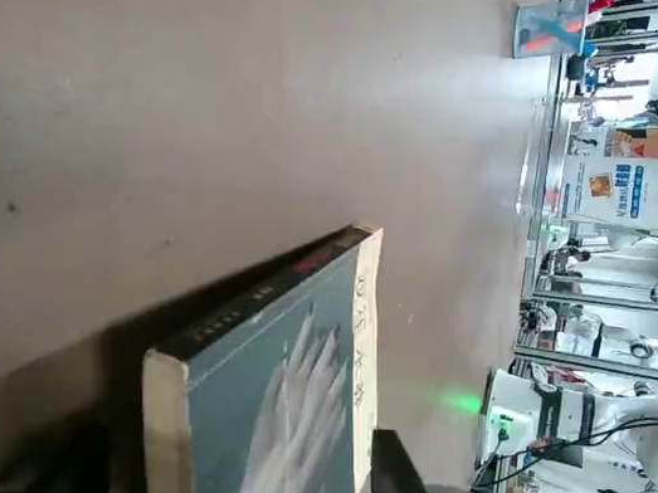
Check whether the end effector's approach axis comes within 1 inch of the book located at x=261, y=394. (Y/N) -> Y
